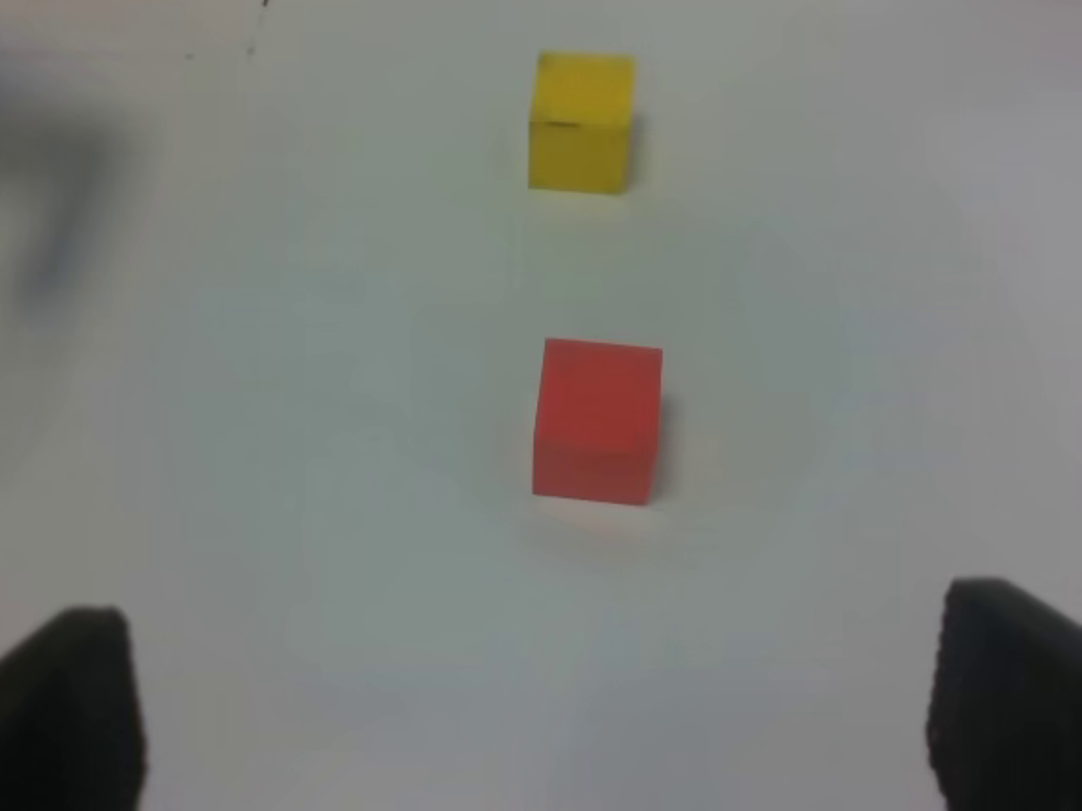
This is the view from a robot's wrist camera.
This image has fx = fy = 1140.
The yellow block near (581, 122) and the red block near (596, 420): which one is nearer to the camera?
Pretty sure it's the red block.
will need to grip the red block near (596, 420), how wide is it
4.1 cm wide.
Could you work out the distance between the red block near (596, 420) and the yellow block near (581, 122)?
Approximately 13.9 cm.
